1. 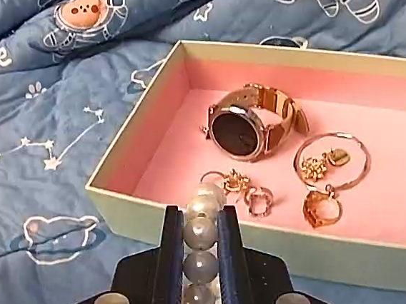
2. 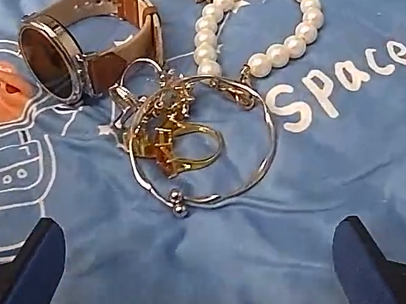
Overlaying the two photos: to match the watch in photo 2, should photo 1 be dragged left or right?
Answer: left
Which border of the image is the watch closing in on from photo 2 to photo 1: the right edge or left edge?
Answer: right edge
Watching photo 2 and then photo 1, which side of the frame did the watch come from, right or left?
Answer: left
